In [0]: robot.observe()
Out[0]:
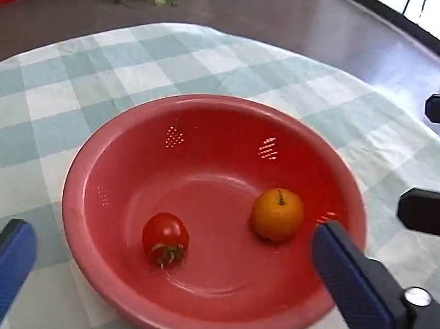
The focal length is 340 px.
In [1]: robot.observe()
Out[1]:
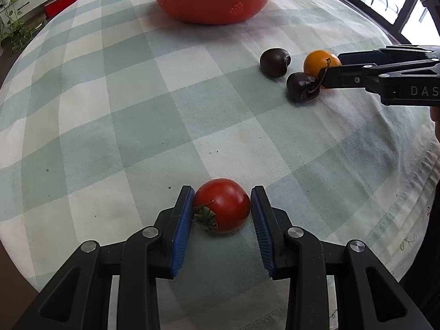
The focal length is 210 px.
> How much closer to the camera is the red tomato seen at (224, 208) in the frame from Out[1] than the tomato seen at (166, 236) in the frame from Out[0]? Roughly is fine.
0.11 meters
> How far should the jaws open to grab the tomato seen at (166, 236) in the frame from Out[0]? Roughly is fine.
0.03 meters
